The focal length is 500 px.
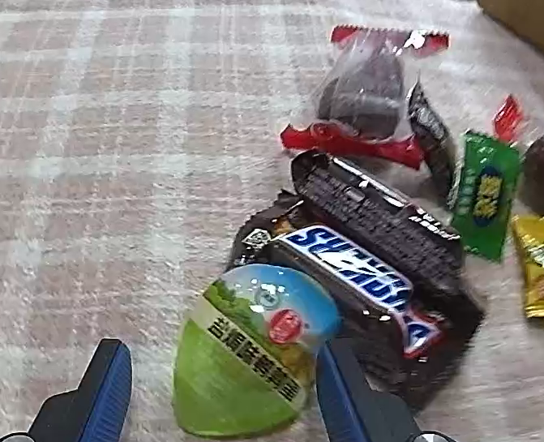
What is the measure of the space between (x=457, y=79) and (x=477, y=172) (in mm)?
92

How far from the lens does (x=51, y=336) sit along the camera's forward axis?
13.4cm

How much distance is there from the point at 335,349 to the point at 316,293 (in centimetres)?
2.4

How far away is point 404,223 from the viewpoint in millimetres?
147

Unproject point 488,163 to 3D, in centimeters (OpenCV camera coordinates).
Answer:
(8.1, -2.1, 17.2)

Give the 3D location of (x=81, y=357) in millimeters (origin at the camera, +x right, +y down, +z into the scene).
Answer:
(-54, 39, 131)

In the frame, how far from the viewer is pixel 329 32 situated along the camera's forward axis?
24.9 centimetres

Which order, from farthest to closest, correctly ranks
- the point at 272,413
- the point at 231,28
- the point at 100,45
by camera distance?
1. the point at 231,28
2. the point at 100,45
3. the point at 272,413

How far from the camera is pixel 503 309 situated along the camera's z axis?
0.525ft

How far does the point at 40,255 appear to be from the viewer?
0.15 meters

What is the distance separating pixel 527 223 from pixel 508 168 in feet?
0.09

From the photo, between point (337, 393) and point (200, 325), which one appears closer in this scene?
point (337, 393)

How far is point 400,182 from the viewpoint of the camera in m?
0.19

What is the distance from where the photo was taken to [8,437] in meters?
0.07

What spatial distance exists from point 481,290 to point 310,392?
0.243 ft

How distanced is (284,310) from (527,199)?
0.415 feet

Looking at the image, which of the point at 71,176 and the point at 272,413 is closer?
the point at 272,413

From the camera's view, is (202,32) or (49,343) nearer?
(49,343)

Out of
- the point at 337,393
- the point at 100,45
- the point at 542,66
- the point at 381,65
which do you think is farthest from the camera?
the point at 542,66

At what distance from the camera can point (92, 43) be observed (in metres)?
0.22

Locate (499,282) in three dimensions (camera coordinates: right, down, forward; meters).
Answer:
(0.083, 0.022, 0.168)

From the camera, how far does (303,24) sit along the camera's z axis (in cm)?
25.2

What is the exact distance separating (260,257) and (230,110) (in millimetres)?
80
